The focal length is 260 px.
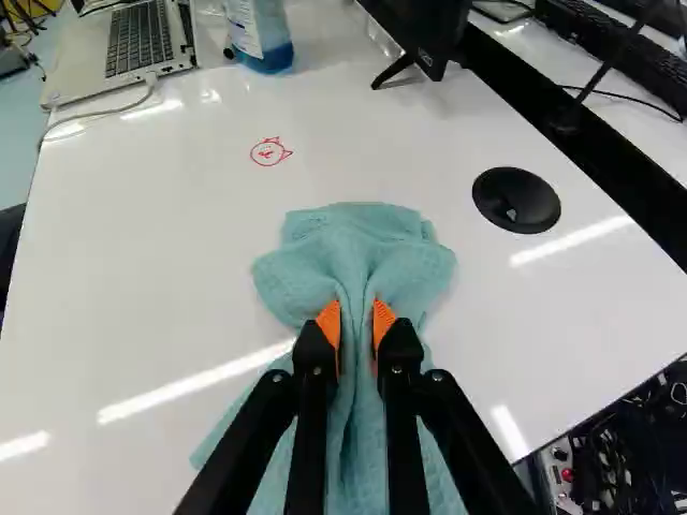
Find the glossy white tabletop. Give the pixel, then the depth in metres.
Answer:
(140, 247), 0.247 metres

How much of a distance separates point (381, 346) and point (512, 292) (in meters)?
0.152

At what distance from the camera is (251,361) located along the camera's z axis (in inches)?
7.87

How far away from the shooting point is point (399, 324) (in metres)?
0.158

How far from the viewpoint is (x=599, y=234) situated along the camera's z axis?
250 mm

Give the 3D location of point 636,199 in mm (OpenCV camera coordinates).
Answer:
(322, -79, 285)

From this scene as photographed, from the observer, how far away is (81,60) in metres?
0.391

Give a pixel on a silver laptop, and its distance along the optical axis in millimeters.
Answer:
(135, 44), 406 millimeters

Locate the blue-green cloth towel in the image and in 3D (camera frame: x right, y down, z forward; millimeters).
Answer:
(361, 240), at (7, -24, 227)

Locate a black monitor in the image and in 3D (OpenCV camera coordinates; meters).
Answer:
(421, 33), at (0.077, -0.266, 0.287)

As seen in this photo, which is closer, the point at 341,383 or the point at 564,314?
the point at 341,383

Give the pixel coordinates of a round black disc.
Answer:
(516,200)

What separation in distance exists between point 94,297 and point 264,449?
0.761ft

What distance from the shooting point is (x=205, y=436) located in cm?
17.7

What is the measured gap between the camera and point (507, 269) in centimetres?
23.4

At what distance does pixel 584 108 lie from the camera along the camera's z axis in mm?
332

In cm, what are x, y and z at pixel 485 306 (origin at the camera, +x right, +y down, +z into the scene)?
(11.2, 3.3, 21.9)

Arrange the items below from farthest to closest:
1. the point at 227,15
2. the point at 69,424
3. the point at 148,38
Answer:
the point at 148,38
the point at 227,15
the point at 69,424

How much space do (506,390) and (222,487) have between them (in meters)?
0.191

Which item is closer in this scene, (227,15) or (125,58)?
(227,15)

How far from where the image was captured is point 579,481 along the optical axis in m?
0.651

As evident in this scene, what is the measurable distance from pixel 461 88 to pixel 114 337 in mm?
492
